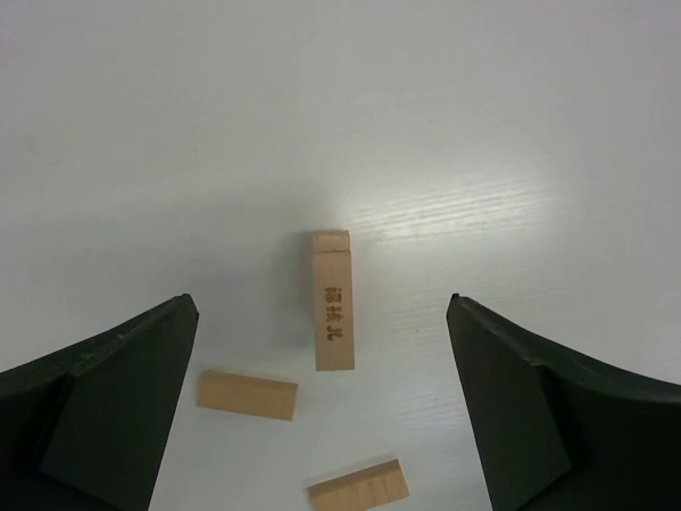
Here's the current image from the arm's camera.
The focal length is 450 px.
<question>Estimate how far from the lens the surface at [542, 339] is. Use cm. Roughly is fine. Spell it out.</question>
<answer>ten centimetres</answer>
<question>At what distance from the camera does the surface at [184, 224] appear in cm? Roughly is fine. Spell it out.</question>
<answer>thirty-four centimetres</answer>
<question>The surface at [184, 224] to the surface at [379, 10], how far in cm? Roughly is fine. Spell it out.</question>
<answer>twenty-two centimetres</answer>
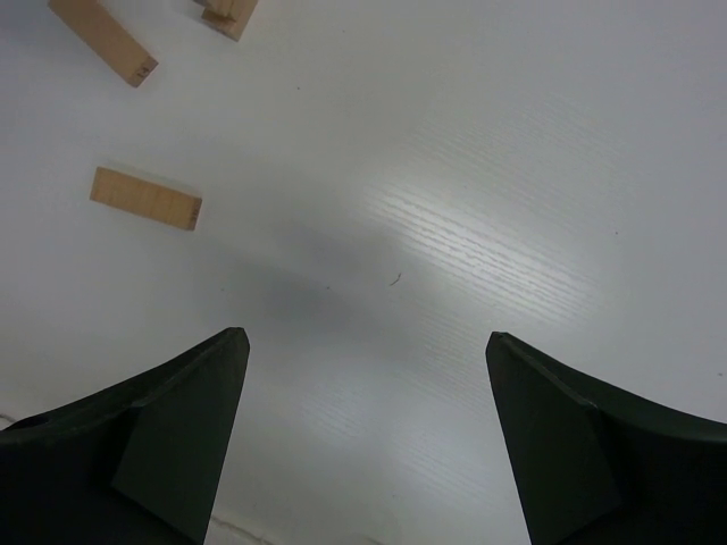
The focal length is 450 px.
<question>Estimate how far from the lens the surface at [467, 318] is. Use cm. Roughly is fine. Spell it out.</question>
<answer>thirty-three centimetres</answer>
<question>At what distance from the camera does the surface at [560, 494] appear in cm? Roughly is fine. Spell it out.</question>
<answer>nine centimetres</answer>
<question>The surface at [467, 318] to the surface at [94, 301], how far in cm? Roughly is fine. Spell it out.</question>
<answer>twenty-eight centimetres</answer>
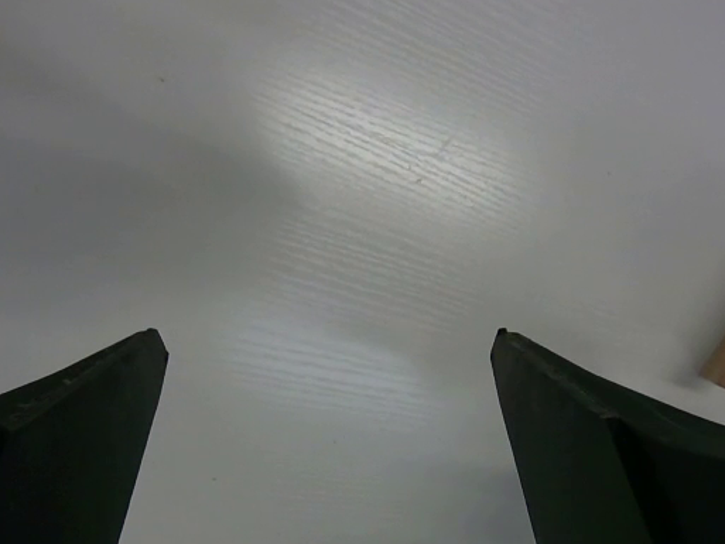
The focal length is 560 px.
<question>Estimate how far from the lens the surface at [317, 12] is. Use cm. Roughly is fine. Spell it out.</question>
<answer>twenty-two centimetres</answer>
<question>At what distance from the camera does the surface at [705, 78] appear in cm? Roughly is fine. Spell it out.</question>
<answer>twenty-nine centimetres</answer>
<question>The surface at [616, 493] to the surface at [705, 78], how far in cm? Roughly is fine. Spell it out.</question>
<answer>twenty-eight centimetres</answer>
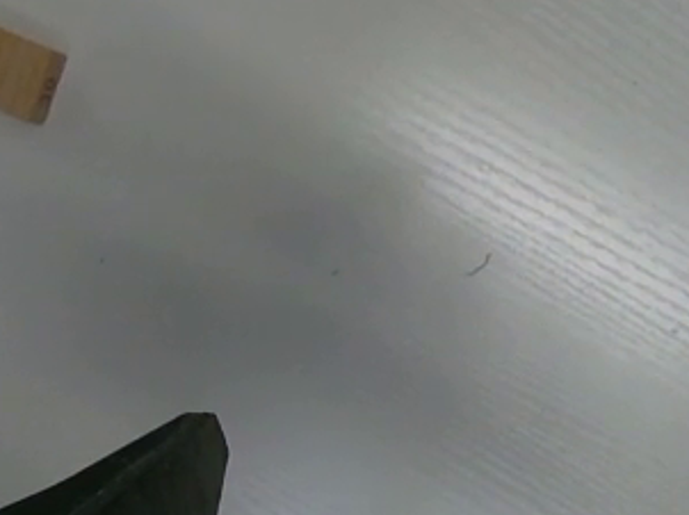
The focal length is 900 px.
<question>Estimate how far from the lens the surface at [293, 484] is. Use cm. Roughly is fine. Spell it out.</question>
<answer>thirty-two centimetres</answer>
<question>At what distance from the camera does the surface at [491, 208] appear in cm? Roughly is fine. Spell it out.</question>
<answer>thirty-one centimetres</answer>
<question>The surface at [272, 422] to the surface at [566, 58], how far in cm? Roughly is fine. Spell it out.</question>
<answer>sixteen centimetres</answer>
